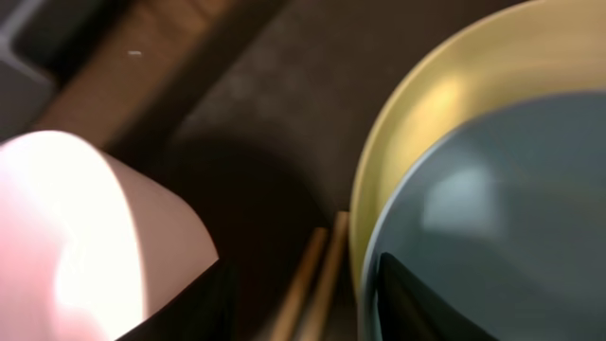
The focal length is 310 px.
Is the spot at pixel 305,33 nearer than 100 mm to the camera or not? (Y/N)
N
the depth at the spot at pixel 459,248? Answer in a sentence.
The camera is separated from the spot at pixel 459,248 by 110 mm.
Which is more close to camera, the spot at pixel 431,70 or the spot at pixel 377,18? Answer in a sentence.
The spot at pixel 431,70 and the spot at pixel 377,18 differ in depth, and the closer of them is the spot at pixel 431,70.
